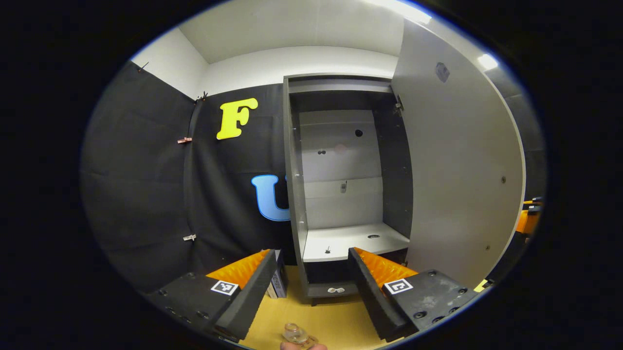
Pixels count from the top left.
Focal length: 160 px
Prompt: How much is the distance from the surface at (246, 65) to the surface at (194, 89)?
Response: about 498 mm

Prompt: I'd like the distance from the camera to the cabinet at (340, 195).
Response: about 674 mm

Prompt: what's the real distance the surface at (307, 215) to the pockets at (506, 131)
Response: no pockets visible

